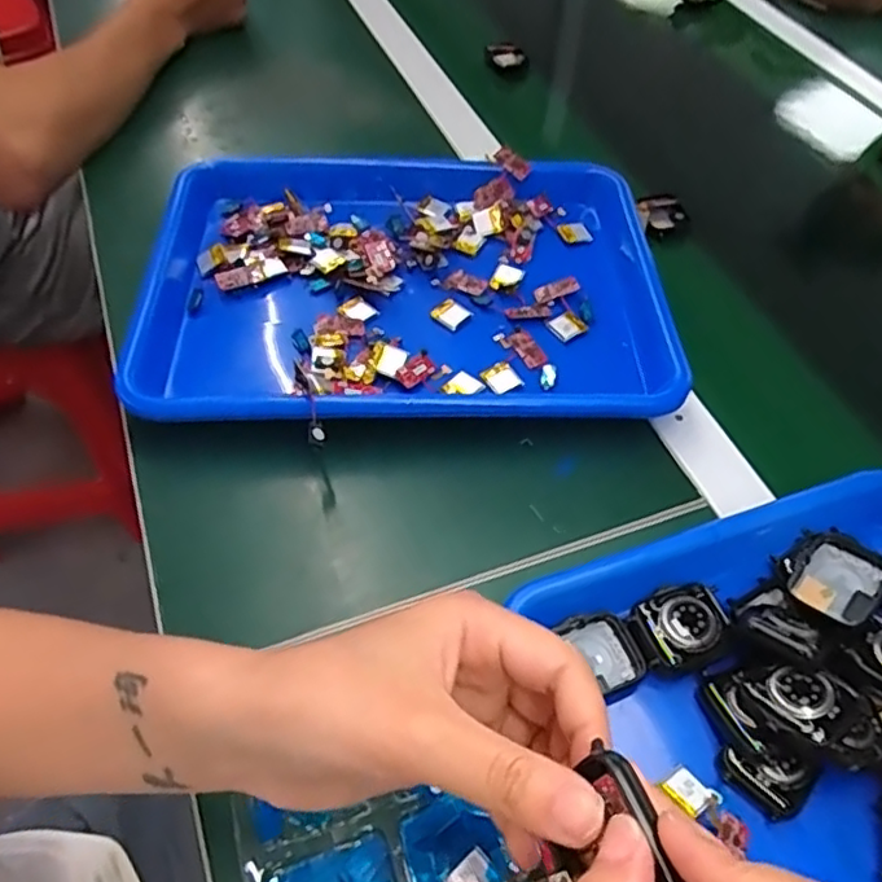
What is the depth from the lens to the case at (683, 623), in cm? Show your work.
Opposite edges: (641, 651), (723, 610)
True size across the line of sight ≈ 4.1 cm
Size in pixels = √((723 − 641)² + (651 − 610)²) = 92 px
Focal length ≈ 740 px
Depth = focal length × true size ÷ size in pixels = 740 × 4.1 ÷ 92 = 33.0 cm
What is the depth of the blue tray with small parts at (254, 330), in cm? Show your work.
Opposite edges: (117, 354), (684, 350)
True size across the line of sight ≈ 38.3 cm
Size in pixels = √((684 − 117)² + (354 − 350)²) = 567 px
Depth = focal length × true size ÷ size in pixels = 740 × 38.3 ÷ 567 = 50.0 cm
